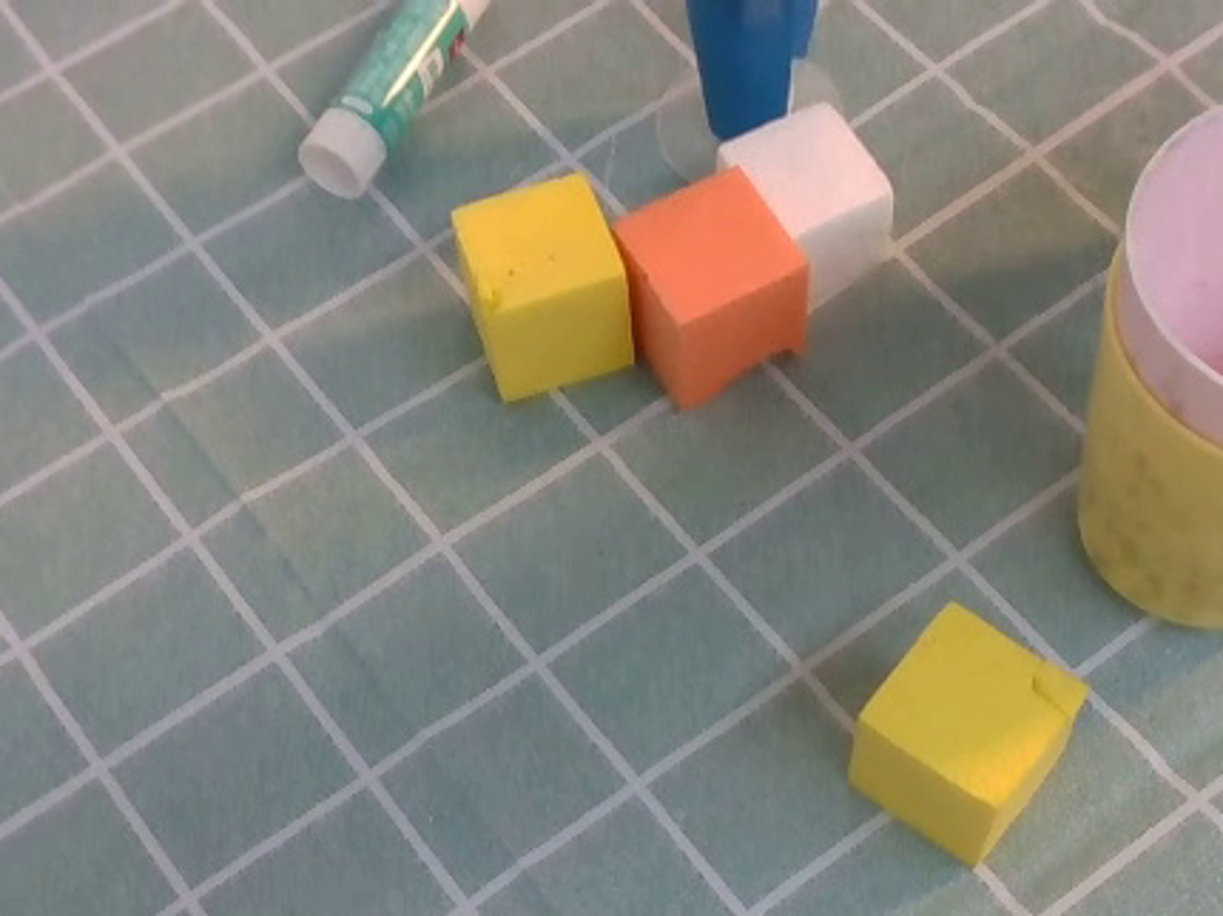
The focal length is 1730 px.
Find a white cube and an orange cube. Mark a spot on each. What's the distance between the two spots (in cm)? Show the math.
White cube: pixel (823, 183), depth ≈ 43.0 cm
Orange cube: pixel (715, 268), depth ≈ 41.1 cm
Gap across the image ≈ 3.8 cm
Depth gap = 43.0 − 41.1 = 1.9 cm
Total distance = √(gap across the image² + depth gap²) = √(3.8² + 1.9²) = 4.2 cm
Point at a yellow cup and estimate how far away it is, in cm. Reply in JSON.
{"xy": [1215, 539], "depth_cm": 34.9}
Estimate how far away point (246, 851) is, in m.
0.392
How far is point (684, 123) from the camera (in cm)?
47.9
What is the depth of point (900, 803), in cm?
38.1
